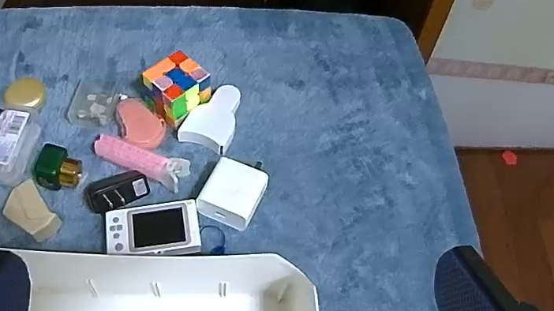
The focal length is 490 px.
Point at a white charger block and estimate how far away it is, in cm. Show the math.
Location: (233, 193)
Opposite edges: (217, 222), (245, 164)
Span in the image = sqrt((245 - 217)**2 + (222 - 164)**2) = 64 px
Physical span ~ 6.3 cm
Distance = focal length * physical span / span in the image = 490 * 6.3 / 64 = 48.2 cm
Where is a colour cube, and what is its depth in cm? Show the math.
Location: (176, 86)
Opposite edges: (157, 62), (193, 106)
Span in the image = sqrt((193 - 157)**2 + (106 - 62)**2) = 57 px
Physical span ~ 6.4 cm
Distance = focal length * physical span / span in the image = 490 * 6.4 / 57 = 55.0 cm
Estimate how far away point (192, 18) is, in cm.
65.6
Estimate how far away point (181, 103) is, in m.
0.514
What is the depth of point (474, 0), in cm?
92.3
